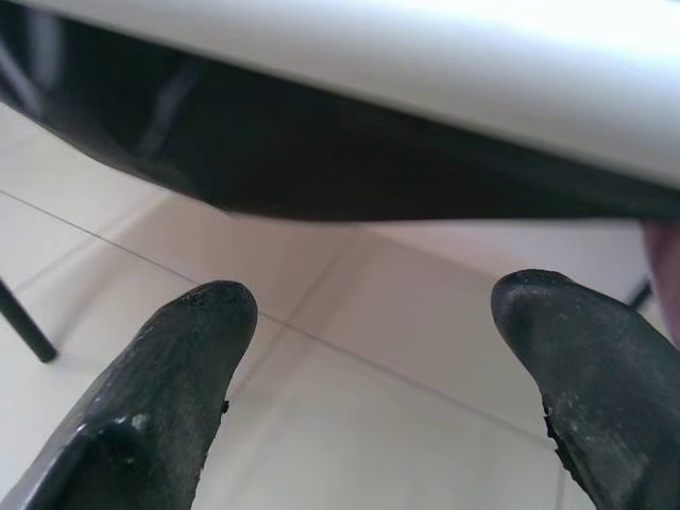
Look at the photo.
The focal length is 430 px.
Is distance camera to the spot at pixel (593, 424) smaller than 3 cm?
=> No
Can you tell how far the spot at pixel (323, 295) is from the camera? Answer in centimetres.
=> 85.3 cm
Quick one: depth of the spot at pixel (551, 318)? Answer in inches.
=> 3.1 in
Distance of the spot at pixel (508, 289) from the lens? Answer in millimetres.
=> 93 mm
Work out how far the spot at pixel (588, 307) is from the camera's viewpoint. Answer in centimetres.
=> 7.6 cm
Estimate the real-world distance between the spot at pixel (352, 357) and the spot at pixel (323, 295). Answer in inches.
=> 5.2 in
